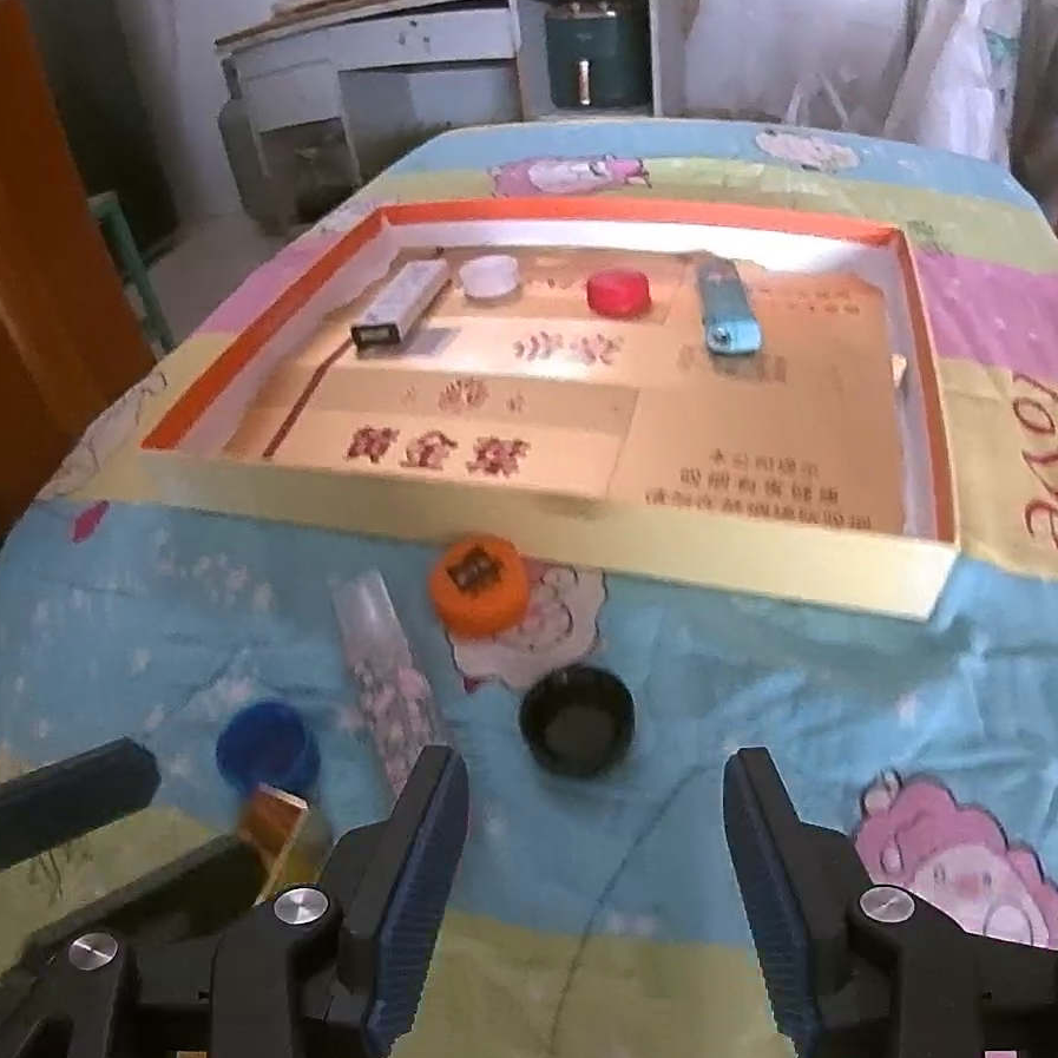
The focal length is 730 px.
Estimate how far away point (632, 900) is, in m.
0.166
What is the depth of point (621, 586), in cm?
22.7
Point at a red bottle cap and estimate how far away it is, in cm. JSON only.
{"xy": [617, 293], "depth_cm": 31.9}
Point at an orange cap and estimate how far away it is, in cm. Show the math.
Position in the image: (480, 580)
Endpoints: (431, 602), (527, 570)
Span in pixels = √((527 - 431)² + (602 - 570)²) = 101 px
Real span ≈ 3.0 cm
Distance = focal length · real span / span in pixels = 730 · 3.0 / 101 = 21.7 cm
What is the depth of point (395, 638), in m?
0.201
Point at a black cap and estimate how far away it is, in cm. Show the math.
Position in the image: (578, 714)
Endpoints: (519, 721), (633, 721)
Span in pixels = 633 - 519 = 114 px
Real span ≈ 3.1 cm
Distance = focal length · real span / span in pixels = 730 · 3.1 / 114 = 19.9 cm
